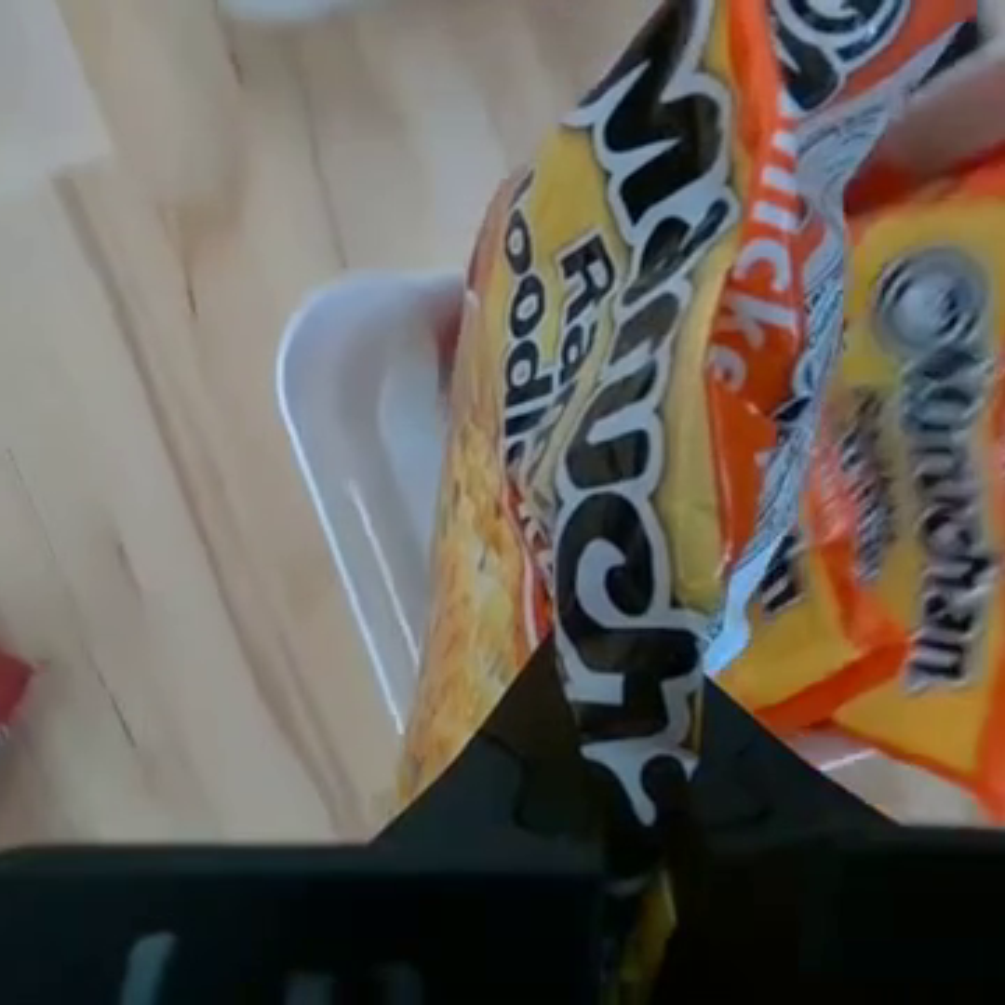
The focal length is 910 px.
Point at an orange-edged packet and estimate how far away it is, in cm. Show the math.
Location: (953, 344)
Endpoints: (934, 770), (971, 168)
Size in pixels = √((971 - 934)² + (770 - 168)²) = 603 px
Physical size ≈ 12.3 cm
Distance = focal length · physical size / size in pixels = 910 · 12.3 / 603 = 18.6 cm
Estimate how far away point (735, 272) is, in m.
0.07
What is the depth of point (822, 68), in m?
0.08
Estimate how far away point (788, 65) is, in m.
0.08
